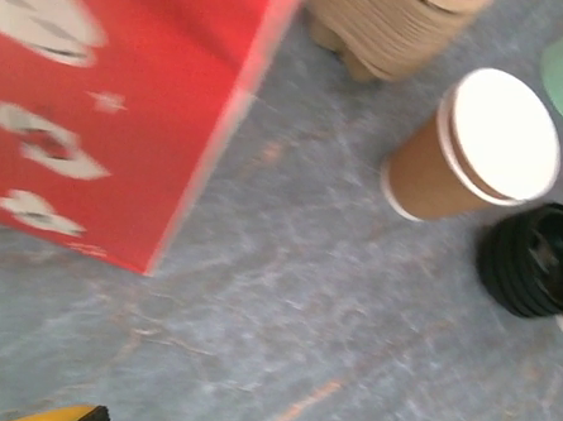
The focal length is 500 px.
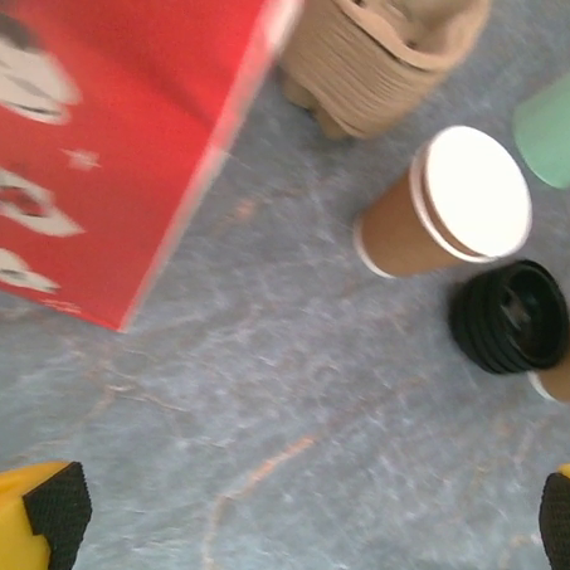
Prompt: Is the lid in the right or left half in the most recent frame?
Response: Right

